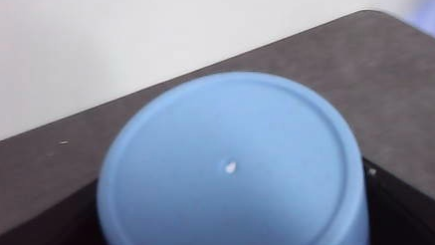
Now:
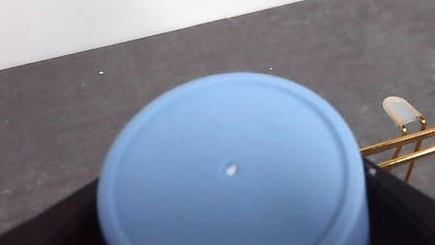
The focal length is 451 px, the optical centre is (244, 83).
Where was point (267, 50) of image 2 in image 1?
hidden
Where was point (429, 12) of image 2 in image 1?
[323, 61]
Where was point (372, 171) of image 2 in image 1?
on the gripper
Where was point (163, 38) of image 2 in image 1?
[112, 105]
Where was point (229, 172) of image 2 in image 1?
moved
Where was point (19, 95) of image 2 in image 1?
out of view
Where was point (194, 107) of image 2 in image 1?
moved
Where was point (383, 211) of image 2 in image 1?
on the gripper
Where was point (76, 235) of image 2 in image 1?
on the gripper
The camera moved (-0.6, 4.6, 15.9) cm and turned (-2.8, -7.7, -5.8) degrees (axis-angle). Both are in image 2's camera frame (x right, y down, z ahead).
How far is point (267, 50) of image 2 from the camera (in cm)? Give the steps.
Same point in image 1: hidden, so can't triangulate
Depth by eye ~ 63.0 cm
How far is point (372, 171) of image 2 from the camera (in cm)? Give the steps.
Same point in image 1: it moves with the camera, so can't triangulate
Depth by eye ~ 12.0 cm
